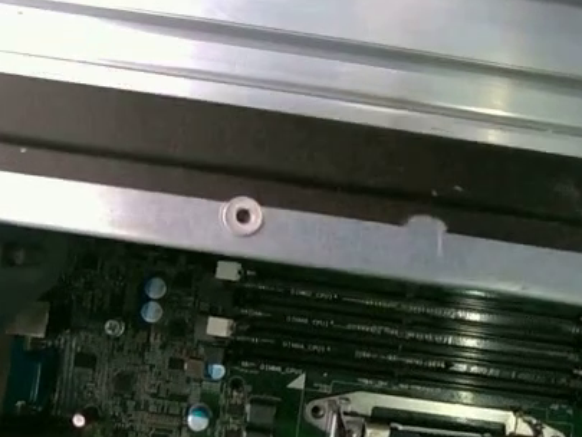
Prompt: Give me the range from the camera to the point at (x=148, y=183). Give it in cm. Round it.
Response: Estimated at 7 centimeters.

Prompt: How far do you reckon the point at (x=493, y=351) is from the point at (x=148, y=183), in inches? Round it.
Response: I'd say 7 inches.

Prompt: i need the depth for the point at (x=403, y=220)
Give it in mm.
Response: Close to 72 millimeters.

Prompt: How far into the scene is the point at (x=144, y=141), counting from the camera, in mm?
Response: 70 millimeters.

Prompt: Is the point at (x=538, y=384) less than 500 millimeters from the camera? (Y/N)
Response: Y

